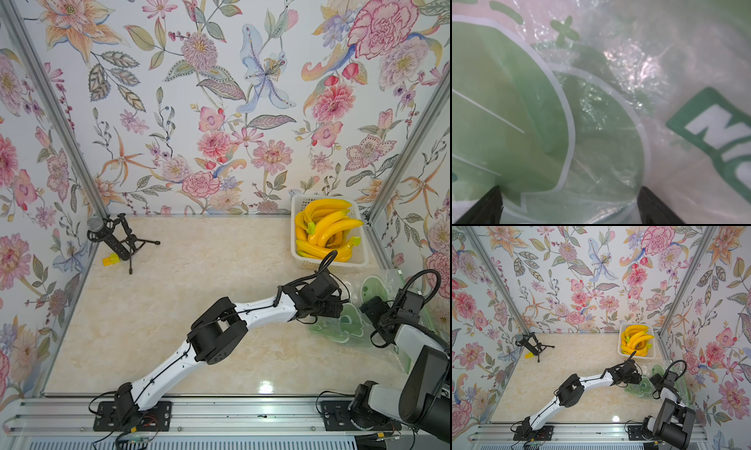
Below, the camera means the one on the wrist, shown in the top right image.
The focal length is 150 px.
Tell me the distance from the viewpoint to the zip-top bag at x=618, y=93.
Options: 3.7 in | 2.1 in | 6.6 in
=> 3.7 in
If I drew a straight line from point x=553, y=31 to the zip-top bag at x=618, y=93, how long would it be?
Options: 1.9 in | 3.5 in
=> 1.9 in
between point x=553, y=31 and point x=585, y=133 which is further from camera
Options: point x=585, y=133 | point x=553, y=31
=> point x=585, y=133
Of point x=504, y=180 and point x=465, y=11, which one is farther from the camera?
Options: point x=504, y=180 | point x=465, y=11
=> point x=504, y=180
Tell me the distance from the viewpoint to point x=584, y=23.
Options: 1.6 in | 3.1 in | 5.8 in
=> 3.1 in
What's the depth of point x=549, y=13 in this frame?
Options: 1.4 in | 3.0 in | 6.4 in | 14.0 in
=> 3.0 in
